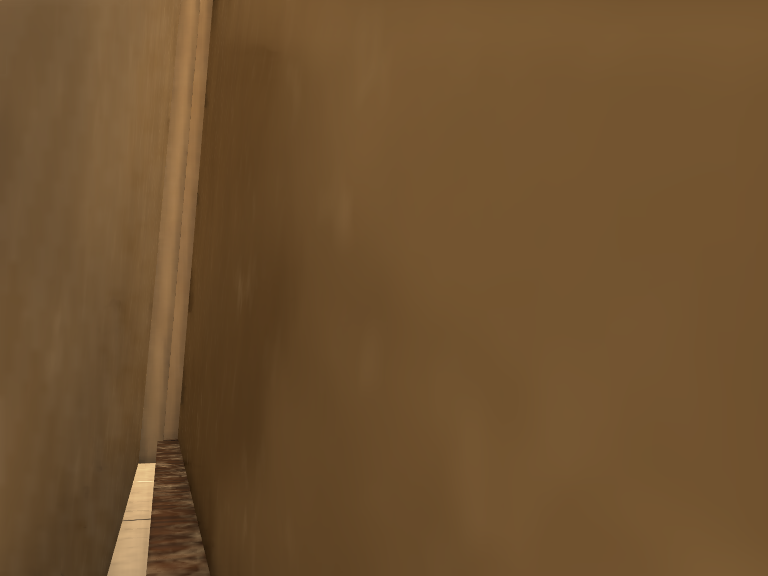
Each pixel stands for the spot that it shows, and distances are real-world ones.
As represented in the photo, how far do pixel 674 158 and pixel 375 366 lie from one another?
0.131m

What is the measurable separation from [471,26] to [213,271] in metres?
0.918

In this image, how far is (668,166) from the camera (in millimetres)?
85

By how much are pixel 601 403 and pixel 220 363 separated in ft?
2.288

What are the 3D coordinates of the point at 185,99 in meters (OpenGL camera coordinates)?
(-0.841, 0.799, -2.326)

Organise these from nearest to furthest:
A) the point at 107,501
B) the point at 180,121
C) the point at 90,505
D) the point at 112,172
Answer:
the point at 112,172 < the point at 90,505 < the point at 107,501 < the point at 180,121

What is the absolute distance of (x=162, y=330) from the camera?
2.161 metres

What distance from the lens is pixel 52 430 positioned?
1.091 ft

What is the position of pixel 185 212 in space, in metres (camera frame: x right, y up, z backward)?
(-0.796, 0.303, -2.201)

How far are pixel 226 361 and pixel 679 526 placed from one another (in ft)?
2.090

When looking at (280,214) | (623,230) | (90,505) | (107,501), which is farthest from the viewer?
(107,501)

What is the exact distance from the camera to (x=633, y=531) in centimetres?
8.6

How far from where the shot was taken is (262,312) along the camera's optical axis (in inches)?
17.44

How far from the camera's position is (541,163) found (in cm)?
11.6

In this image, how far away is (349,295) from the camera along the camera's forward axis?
232 mm

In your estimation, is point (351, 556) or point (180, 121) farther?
point (180, 121)

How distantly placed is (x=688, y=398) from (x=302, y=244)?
10.47 inches

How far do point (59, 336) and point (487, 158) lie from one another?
29.9cm

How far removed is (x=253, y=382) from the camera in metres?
0.457

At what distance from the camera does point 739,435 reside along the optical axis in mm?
72

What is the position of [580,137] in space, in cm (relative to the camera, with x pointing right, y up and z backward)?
(3.8, 2.9, -10.5)

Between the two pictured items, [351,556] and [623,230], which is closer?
[623,230]
